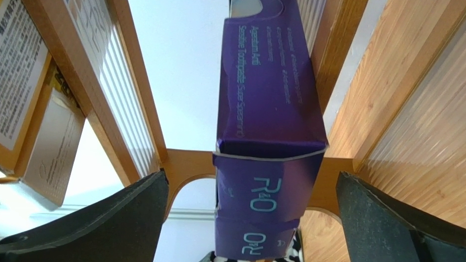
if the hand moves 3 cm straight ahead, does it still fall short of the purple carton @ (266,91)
no

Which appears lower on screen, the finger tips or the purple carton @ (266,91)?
the finger tips

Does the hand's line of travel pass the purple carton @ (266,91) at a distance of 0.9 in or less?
no

